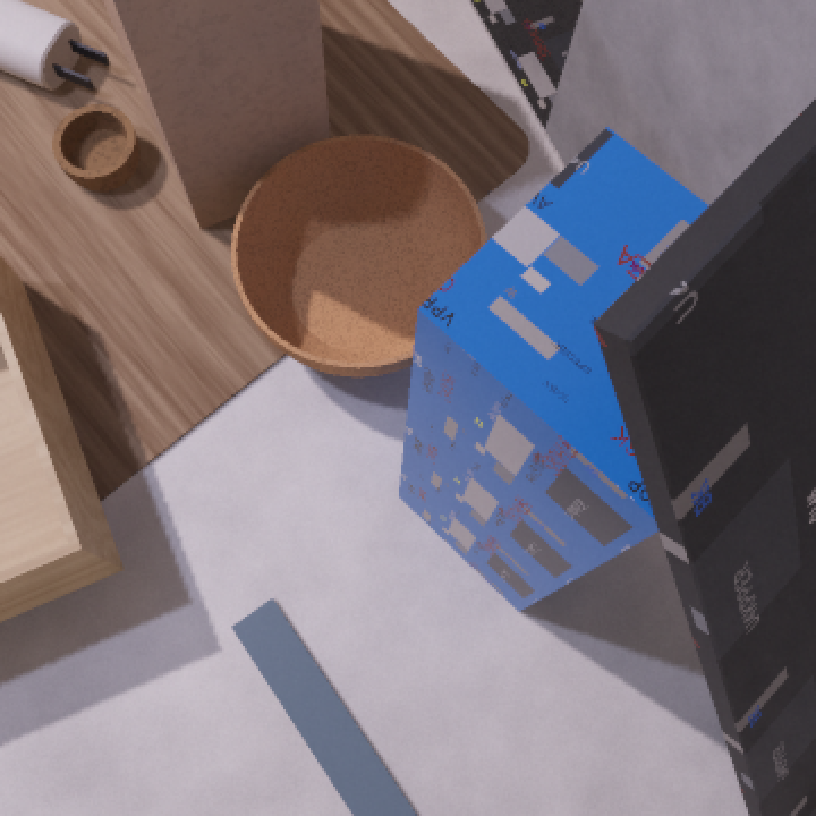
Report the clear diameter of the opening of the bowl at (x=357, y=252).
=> 85 mm
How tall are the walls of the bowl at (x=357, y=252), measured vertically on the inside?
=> 33 mm
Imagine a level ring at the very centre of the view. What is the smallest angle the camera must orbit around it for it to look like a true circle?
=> 17 deg
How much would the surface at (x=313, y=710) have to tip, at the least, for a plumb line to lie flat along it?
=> 90 deg
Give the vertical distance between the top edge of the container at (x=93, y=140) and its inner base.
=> 11 mm
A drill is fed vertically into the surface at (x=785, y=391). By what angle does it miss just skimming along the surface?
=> 31 deg
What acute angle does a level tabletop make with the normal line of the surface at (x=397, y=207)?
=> 44 deg
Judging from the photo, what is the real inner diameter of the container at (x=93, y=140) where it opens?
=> 26 mm
